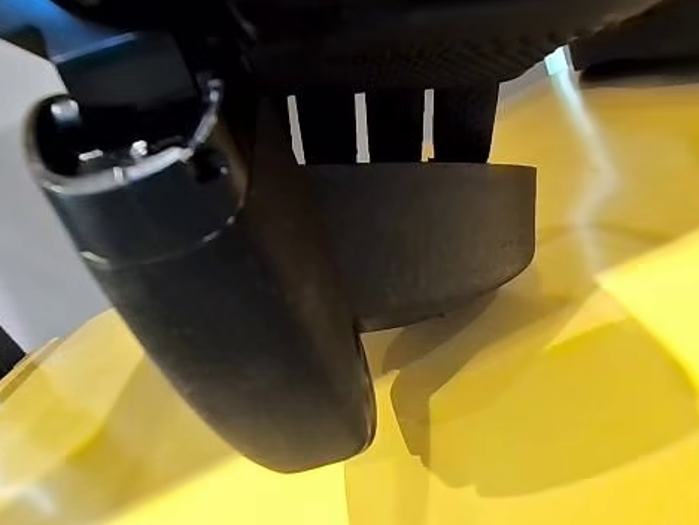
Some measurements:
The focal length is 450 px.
3D distance between the spot at pixel (x=316, y=234) and the spot at pixel (x=450, y=279) = 1.2 inches.
estimated depth of the spot at pixel (x=523, y=55) = 2.5 inches.
the spot at pixel (x=410, y=315)/the spot at pixel (x=203, y=78) closer to camera = The spot at pixel (x=203, y=78).
the spot at pixel (x=450, y=279) distance from viewpoint = 3.5 inches.
